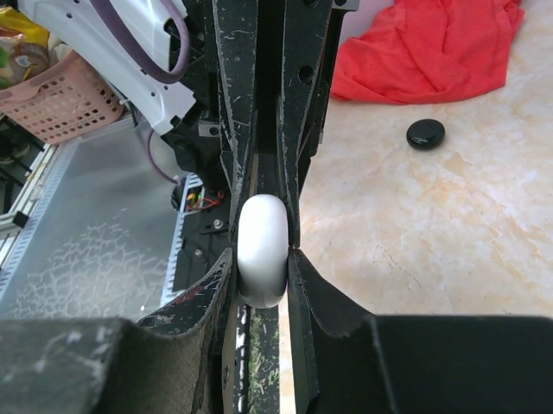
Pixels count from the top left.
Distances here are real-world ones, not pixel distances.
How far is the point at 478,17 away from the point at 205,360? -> roughly 63.0 cm
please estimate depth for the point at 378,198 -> roughly 44.1 cm
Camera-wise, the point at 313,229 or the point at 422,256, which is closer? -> the point at 422,256
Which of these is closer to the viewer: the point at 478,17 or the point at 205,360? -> the point at 205,360
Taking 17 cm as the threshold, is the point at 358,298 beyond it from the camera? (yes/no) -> yes
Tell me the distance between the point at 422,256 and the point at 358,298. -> roughly 8.6 cm
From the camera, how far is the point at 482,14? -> roughly 50.5 cm
